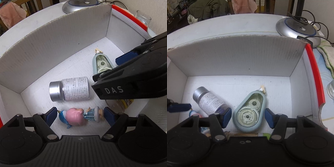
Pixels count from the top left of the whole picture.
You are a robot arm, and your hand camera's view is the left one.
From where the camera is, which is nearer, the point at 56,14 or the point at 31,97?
the point at 31,97

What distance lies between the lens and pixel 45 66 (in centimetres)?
18.9

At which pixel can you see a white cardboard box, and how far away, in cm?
(50, 54), 17.2 cm

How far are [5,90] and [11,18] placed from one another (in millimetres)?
880

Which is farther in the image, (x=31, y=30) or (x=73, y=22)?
(x=31, y=30)

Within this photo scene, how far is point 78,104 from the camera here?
18.3cm

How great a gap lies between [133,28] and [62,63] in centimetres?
17.5

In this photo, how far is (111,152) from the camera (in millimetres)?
44

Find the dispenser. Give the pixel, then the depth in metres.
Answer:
(100, 63), 0.198 metres

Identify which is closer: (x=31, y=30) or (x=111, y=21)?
(x=111, y=21)

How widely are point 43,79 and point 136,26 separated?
226 millimetres

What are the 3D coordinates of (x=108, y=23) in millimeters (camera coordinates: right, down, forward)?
(62, -148, 200)

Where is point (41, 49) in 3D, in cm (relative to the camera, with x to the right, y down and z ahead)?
(-7.3, -5.9, 14.8)

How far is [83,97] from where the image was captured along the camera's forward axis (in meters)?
0.160

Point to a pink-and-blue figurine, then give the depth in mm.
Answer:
(80, 117), 132 mm

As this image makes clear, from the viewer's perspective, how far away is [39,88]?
194mm

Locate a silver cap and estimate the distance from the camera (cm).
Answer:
(55, 91), 15.4 cm

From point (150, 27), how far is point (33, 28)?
510 millimetres

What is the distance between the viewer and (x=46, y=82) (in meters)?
0.198

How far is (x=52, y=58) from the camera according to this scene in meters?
0.185

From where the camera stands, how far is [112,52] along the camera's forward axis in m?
0.226
